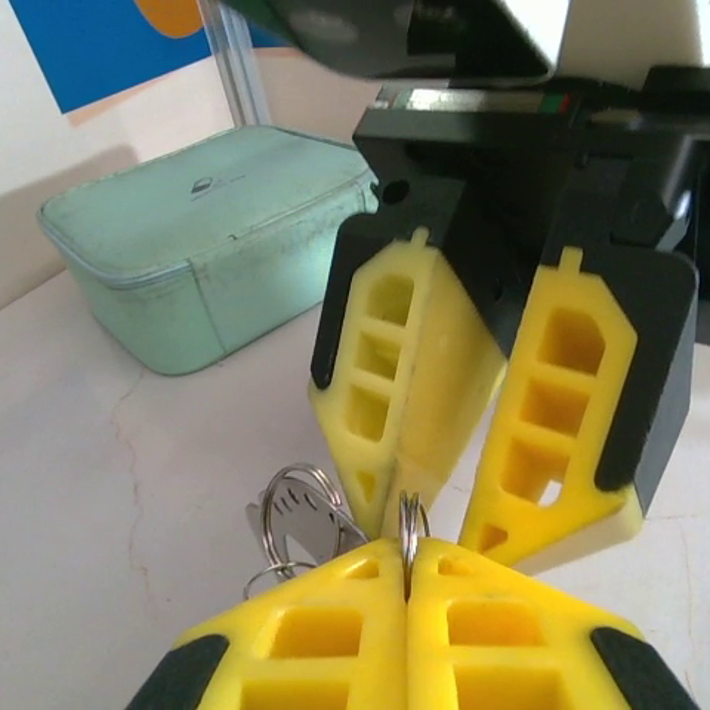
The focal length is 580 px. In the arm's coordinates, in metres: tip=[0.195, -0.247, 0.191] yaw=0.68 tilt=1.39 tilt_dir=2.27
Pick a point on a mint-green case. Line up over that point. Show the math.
Mint-green case: pixel (207, 237)
Where the gripper would land: below the picture
Offset right in the picture: about -0.154 m
Offset up in the picture: about 0.336 m
Picture right, in the arm's axes = (cos(yaw), sin(yaw)) = (cos(0.68), sin(0.68)) = (0.778, 0.629)
Picture up, in the arm's axes = (-sin(yaw), cos(yaw)) = (-0.629, 0.778)
Move = offset right * picture right + offset up * picture up = -0.154 * (0.778, 0.629) + 0.336 * (-0.629, 0.778) = (-0.331, 0.165) m
Goal = tip + move = (0.195, -0.247) + (-0.331, 0.165) = (-0.136, -0.082) m
Distance to move = sqrt((-0.331)^2 + 0.165^2) = 0.370 m
Lined up to begin with (within 0.02 m)? 0.370 >= 0.02, so no
